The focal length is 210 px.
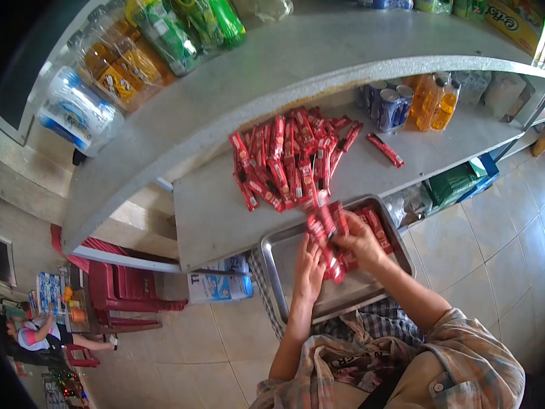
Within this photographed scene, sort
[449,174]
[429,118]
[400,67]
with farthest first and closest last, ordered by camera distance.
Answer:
[449,174], [429,118], [400,67]

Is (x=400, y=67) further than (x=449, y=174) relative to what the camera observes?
No

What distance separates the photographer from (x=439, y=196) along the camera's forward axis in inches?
27.76

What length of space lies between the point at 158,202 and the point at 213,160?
424mm

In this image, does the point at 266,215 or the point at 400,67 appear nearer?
the point at 400,67

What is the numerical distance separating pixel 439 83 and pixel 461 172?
1.480ft

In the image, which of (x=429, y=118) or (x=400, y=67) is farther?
(x=429, y=118)

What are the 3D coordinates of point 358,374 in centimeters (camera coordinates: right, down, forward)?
(12.2, 25.7, 21.8)

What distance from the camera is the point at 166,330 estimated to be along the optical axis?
1139mm

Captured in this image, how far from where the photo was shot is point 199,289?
926 millimetres

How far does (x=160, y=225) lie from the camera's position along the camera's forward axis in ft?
3.109

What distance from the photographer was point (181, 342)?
107.1cm

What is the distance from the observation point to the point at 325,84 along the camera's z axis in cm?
17.1

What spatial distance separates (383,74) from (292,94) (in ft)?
0.324

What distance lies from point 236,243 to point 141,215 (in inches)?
20.71

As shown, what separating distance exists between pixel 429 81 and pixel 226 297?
1120 mm

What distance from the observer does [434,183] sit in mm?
715

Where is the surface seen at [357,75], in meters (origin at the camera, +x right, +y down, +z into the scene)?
(0.078, -0.129, 0.165)

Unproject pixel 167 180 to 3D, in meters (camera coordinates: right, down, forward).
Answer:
(-0.408, -0.098, 0.731)

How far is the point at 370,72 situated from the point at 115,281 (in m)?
1.124

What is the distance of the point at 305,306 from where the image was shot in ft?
1.275

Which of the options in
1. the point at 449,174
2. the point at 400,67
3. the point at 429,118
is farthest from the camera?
the point at 449,174

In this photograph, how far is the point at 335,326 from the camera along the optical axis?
1.340ft
